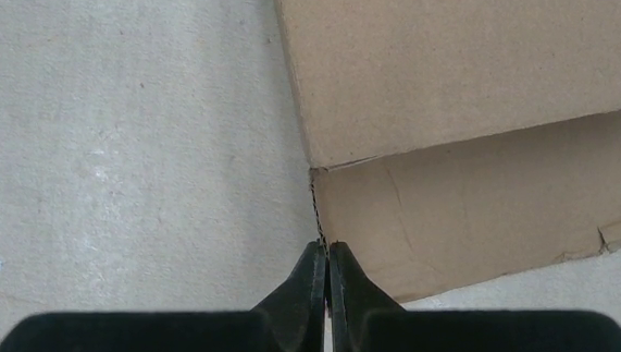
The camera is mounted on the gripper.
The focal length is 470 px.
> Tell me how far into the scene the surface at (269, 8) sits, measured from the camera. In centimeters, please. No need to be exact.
About 17 cm.
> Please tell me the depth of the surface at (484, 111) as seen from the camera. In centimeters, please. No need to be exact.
About 11 cm.
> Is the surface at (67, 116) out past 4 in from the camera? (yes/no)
Yes.
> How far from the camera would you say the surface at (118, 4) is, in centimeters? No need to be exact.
About 17 cm.
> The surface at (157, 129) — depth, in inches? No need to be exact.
About 7 in.
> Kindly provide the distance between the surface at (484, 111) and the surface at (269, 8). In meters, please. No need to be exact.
About 0.09 m.
